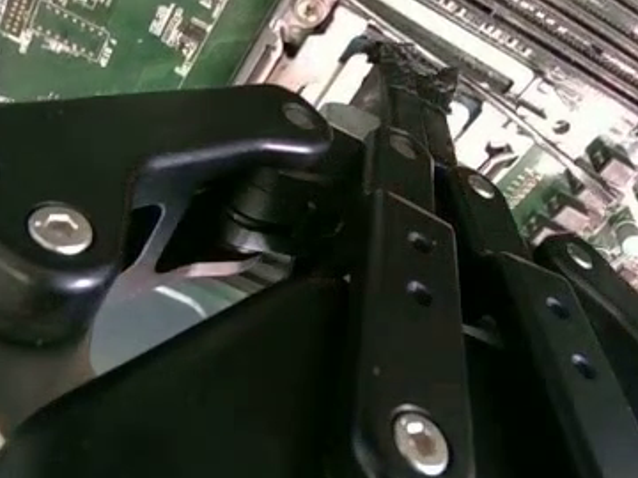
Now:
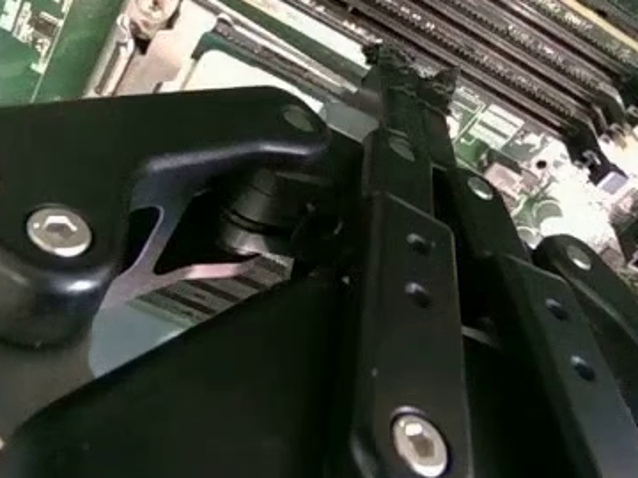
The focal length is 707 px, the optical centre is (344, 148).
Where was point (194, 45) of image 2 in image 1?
[342, 49]
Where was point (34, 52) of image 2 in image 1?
[180, 55]
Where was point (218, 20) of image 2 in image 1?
[368, 25]
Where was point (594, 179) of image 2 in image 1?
out of view
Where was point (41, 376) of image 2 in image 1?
on the gripper
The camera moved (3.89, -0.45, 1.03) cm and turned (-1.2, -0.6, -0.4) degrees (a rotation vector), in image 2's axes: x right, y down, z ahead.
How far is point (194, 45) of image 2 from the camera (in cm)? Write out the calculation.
Match in image 1: (342, 49)
Lens distortion: small
With the camera's turn undone = (342, 49) rotated by (1.2, 0.6, 0.4) degrees = (350, 34)
Parallax in x = 350 - 194 = 156 px
Pixels from centre = 350 - 344 = 6 px
Depth = (focal length * move right - pixels from centre * move ahead) / parallax = (707 * 3.89 - 6 * 1.03) / 156 = (2750.23 - 6.18) / 156 = 2744.05 / 156 = 17.6 cm
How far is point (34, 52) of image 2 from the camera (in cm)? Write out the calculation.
Match in image 1: (180, 55)
Lens distortion: small
With the camera's turn undone = (180, 55) rotated by (1.2, 0.6, 0.4) degrees = (188, 39)
Parallax in x = 188 - 34 = 154 px
Pixels from centre = 188 - 344 = -156 px
Depth = (focal length * move right - pixels from centre * move ahead) / parallax = (707 * 3.89 - (-156) * 1.03) / 154 = (2750.23 - (-160.68)) / 154 = 2910.91 / 154 = 18.9 cm
